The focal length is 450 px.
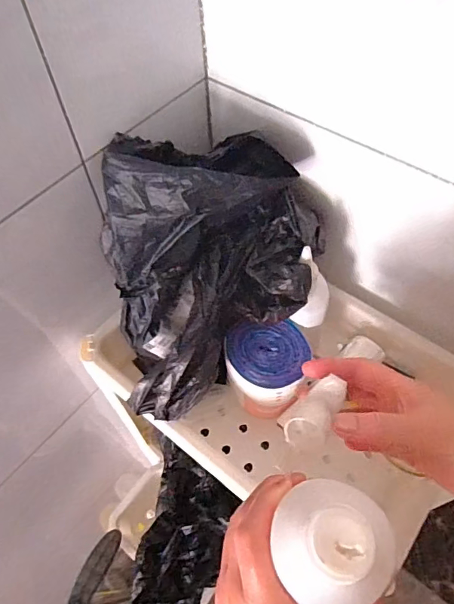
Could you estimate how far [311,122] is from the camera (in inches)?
15.58

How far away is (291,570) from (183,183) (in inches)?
10.98

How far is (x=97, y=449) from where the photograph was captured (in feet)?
2.51

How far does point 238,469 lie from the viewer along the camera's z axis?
45.5 cm

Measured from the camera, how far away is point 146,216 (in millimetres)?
380

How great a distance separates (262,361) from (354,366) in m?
0.10

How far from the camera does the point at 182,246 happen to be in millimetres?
414

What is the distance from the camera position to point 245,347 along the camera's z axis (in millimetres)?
442

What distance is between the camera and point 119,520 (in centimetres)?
67.3

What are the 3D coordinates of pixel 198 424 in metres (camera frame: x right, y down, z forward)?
(-0.030, 0.130, 0.481)

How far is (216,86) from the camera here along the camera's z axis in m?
0.44

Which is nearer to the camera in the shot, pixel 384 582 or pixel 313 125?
pixel 384 582

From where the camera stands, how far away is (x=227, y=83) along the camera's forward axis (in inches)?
16.81

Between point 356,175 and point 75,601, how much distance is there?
60.8cm

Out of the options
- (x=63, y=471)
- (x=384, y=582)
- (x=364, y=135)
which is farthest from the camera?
(x=63, y=471)

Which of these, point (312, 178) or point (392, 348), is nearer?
point (312, 178)

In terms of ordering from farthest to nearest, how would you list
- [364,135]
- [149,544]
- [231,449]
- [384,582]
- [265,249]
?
[149,544], [231,449], [265,249], [364,135], [384,582]

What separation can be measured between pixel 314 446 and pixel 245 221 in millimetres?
238

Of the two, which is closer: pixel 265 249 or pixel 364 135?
pixel 364 135

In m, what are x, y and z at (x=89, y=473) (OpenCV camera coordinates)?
(-0.235, 0.293, 0.772)

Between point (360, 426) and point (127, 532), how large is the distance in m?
0.52

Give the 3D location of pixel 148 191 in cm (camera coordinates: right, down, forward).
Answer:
(-6.4, -9.1, 37.2)

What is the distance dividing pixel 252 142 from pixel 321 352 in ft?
0.80
